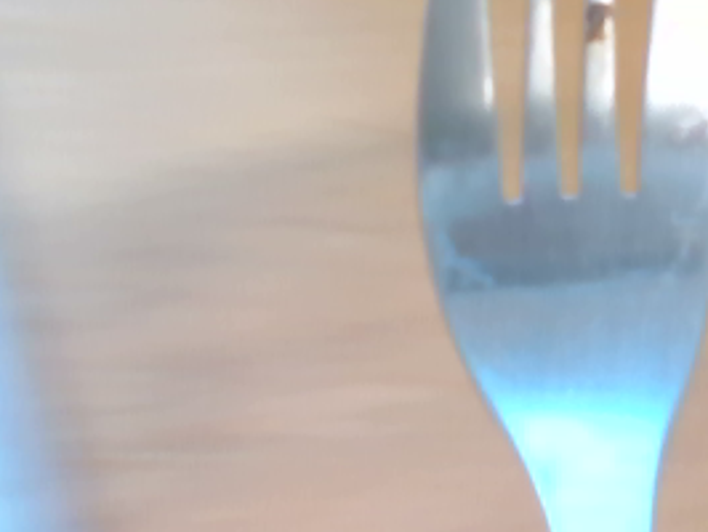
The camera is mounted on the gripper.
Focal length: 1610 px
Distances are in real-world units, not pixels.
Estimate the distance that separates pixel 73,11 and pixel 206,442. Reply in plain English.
Approximately 7.2 centimeters.
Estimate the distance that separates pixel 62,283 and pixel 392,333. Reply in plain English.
Approximately 5.3 centimeters.
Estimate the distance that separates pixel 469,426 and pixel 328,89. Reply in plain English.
Approximately 5.8 centimeters.
